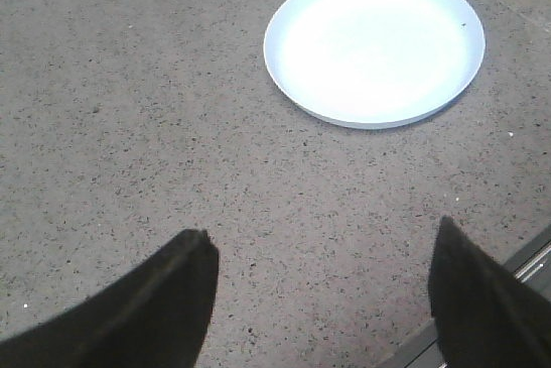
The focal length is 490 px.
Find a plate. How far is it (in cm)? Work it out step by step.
Location: (373, 48)
Edges: (264, 48), (484, 48)
Size in the image = 484 - 264 = 220 px
True size: about 18.2 cm
Distance = focal length * true size / size in the image = 490 * 18.2 / 220 = 40.5 cm
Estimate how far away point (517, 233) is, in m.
0.328
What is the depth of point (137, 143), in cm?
39.6
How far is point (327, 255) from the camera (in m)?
0.329
